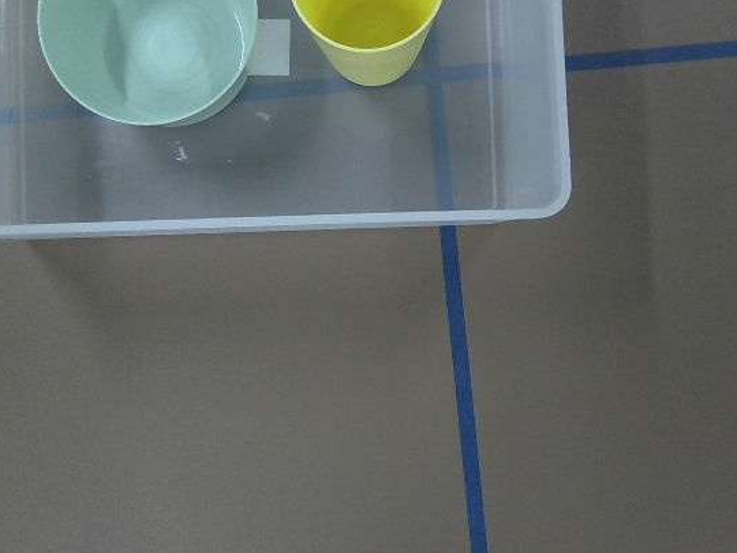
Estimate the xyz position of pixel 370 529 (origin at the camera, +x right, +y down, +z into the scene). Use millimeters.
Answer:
(1, 152, 381)

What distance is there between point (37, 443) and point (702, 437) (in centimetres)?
40.2

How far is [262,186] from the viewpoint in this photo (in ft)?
1.277

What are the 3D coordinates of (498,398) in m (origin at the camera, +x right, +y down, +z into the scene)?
(0.079, 0.074, 0.381)

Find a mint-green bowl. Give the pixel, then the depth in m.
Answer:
(148, 33), 0.393 m

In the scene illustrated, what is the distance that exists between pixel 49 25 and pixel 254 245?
163 mm

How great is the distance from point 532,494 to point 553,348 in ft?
0.292

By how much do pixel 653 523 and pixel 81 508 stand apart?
0.345 metres

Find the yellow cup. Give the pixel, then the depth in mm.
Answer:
[366, 14], 389 mm

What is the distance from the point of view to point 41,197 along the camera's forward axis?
392 mm

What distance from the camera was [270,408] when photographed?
385 mm

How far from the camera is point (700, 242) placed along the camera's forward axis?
0.381m

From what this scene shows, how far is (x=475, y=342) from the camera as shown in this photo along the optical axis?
383 millimetres

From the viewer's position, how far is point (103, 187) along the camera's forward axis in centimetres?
39.2

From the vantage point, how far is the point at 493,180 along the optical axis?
386 mm

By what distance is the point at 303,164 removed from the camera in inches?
15.32
